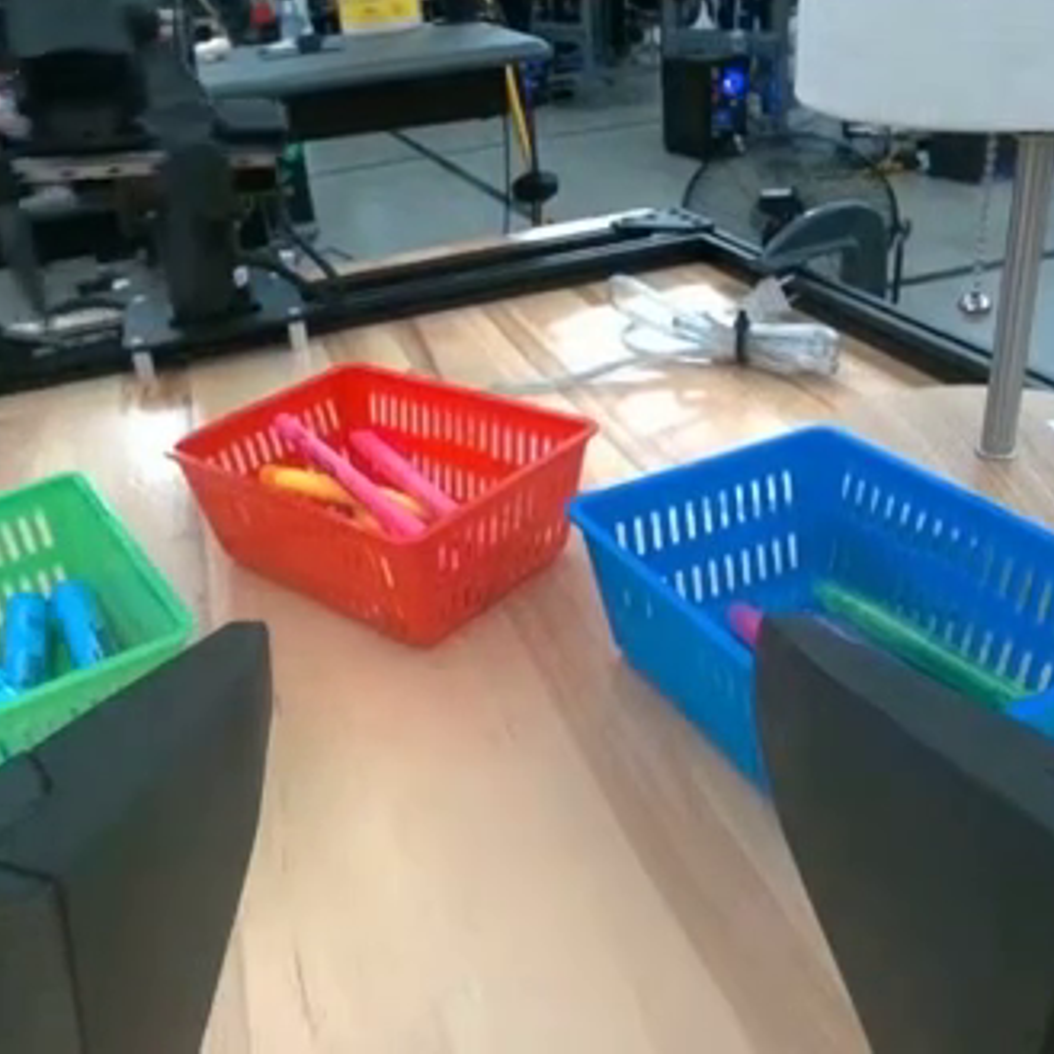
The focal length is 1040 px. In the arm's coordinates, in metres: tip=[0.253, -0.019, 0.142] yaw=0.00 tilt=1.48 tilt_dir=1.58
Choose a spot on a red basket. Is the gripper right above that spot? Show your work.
Red basket: pixel (379, 491)
Spot straight below the gripper: below the picture
Offset right in the picture ≈ -0.044 m
Offset up in the picture ≈ 0.312 m
Picture right, in the arm's axes = (cos(yaw), sin(yaw)) = (cos(0.00), sin(0.00)) = (1.000, 0.000)
Picture up, in the arm's axes = (-sin(yaw), cos(yaw)) = (0.000, 1.000)
Move = offset right × picture right + offset up × picture up = -0.044 × (1.000, 0.000) + 0.312 × (0.000, 1.000) = (-0.044, 0.312) m
Target = tip + move = (0.253, -0.019) + (-0.044, 0.312) = (0.209, 0.293) m
Distance to move = √((-0.044)² + 0.312²) = 0.315 m
Lined up (within 0.02 m)? 0.315 ≥ 0.02, so no
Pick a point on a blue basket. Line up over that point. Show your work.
Blue basket: pixel (895, 594)
Spot straight below the gripper: below the picture
Offset right in the picture ≈ 0.140 m
Offset up in the picture ≈ 0.220 m
Picture right, in the arm's axes = (cos(yaw), sin(yaw)) = (cos(0.00), sin(0.00)) = (1.000, 0.000)
Picture up, in the arm's axes = (-sin(yaw), cos(yaw)) = (0.000, 1.000)
Move = offset right × picture right + offset up × picture up = 0.140 × (1.000, 0.000) + 0.220 × (0.000, 1.000) = (0.140, 0.220) m
Target = tip + move = (0.253, -0.019) + (0.140, 0.220) = (0.393, 0.201) m
Distance to move = √(0.140² + 0.220²) = 0.261 m
Lined up before moving (within 0.02 m)? 0.261 ≥ 0.02, so no
